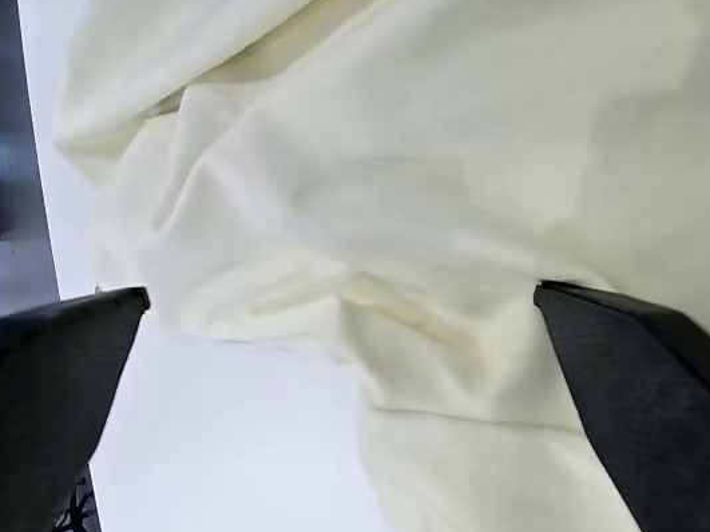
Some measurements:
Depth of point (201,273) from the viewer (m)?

0.168 m.

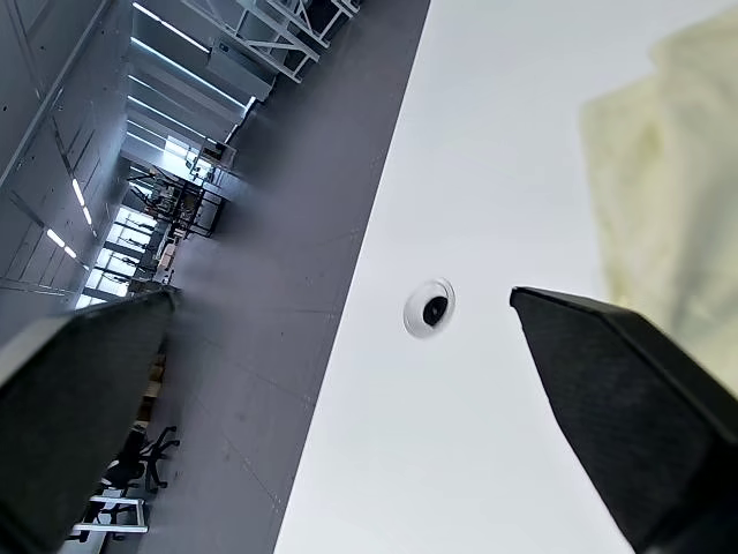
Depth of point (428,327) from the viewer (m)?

0.343 m.

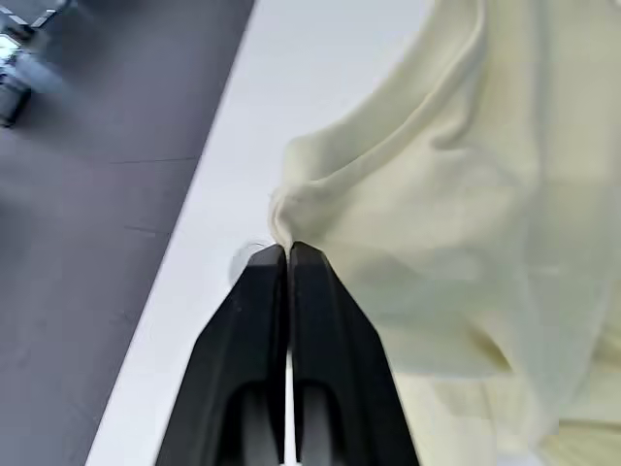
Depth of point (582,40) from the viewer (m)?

0.193 m.

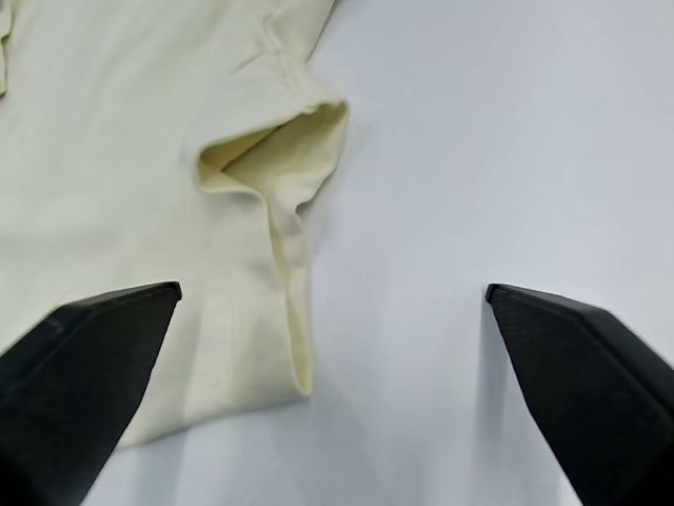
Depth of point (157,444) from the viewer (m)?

0.117 m.

